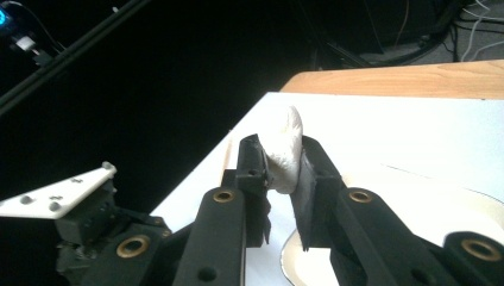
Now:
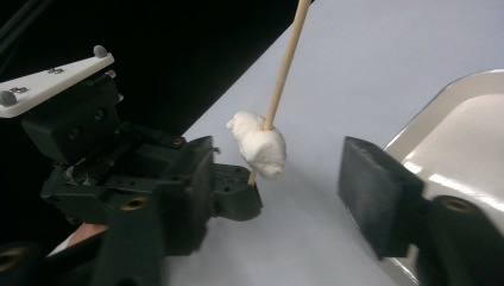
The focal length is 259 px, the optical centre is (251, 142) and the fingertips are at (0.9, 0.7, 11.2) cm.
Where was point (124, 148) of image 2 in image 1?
[119, 228]
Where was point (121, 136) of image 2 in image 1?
[116, 219]
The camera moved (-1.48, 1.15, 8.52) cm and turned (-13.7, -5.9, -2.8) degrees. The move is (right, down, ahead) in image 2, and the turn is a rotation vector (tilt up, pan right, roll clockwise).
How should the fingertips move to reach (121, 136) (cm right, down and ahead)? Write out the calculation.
Same point in image 1: (116, 219)
Lens distortion: small
Corrected for the turn = (116, 219) rotated by (13.7, 5.9, 2.8) degrees = (151, 148)
Disparity in x = 151 - 121 = 30 px
Pixels from centre = 151 - 251 = -100 px
Depth = (focal length * move right - pixels from centre * move ahead) / disparity = (259 * (-1.48) - (-100) * 8.52) / 30 = (-383.32 - (-852)) / 30 = 468.68 / 30 = 15.6 cm
Right of the camera = (x - centre x) * depth / focal length = (121 - 251) * 15.6 / 259 = -7.8 cm
Down from the camera = (y - centre y) * depth / focal length = (136 - 142) * 15.6 / 259 = -0.4 cm
Offset = (right, down, depth) - fingertips = (-7.8, -0.4, 15.6) - (0.9, 0.7, 11.2) = (-8.7, -1.1, 4.4) cm
Between the fingers? no
